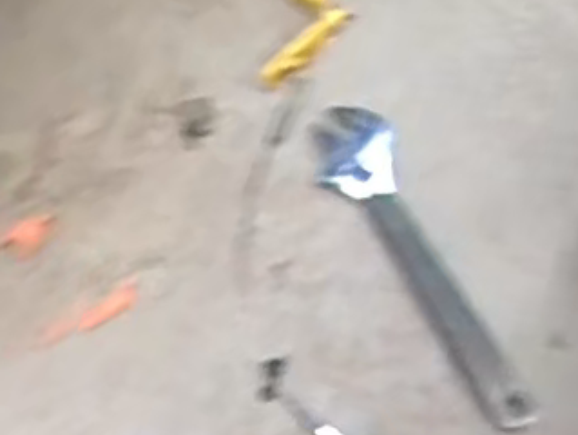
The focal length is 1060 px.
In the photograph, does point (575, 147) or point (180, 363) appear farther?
point (575, 147)

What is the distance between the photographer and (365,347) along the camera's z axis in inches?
33.20

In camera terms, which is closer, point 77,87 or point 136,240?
point 136,240

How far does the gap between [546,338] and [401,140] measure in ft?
0.67

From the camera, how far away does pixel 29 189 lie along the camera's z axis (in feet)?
2.94

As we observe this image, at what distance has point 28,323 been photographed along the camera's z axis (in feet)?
2.73

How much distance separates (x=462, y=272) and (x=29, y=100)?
41.5cm

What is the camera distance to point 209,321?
0.84m

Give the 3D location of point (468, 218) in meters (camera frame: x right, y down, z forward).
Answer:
(0.150, 0.000, 0.903)

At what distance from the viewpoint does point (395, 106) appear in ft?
3.09

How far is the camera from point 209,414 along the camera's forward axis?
80.1cm

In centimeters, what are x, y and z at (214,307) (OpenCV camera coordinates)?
(-5.9, 7.0, 84.9)

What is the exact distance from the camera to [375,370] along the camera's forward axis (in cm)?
83.0

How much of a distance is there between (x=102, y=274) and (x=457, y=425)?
0.967 feet

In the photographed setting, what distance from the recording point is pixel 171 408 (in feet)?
2.63

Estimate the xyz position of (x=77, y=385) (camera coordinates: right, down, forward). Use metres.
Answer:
(-0.160, 0.126, 0.808)

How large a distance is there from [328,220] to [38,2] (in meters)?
0.35

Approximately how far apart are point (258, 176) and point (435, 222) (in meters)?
0.15

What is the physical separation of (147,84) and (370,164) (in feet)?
0.71

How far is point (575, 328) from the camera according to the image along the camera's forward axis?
0.86 meters

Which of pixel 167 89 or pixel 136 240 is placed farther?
pixel 167 89
